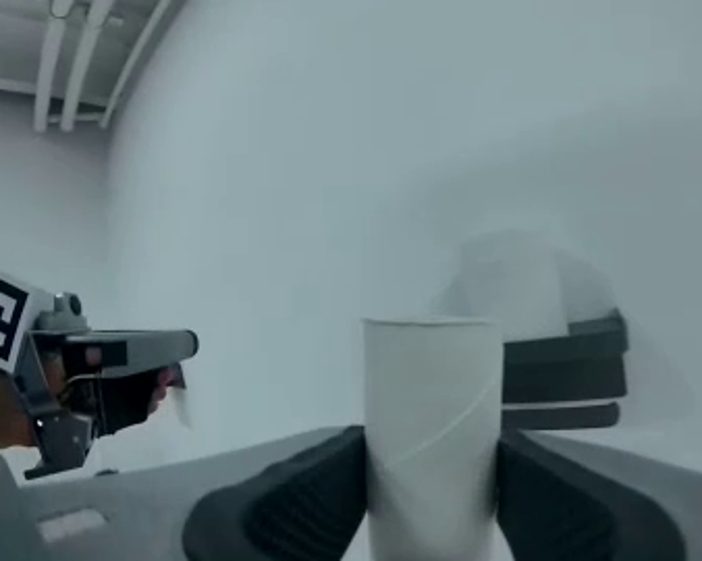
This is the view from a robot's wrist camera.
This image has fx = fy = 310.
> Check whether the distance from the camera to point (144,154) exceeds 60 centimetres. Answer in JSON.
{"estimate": true}
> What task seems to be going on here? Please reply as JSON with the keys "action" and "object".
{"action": "holding or moving with a gripper", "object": "pale cylindrical object"}
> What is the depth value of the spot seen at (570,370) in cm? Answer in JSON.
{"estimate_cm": 26.4}
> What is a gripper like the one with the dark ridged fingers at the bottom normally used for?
It is normally used for grasping and holding objects so they can be moved.
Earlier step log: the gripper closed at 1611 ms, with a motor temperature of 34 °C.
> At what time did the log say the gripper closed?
The log said the gripper closed at 1611 ms.
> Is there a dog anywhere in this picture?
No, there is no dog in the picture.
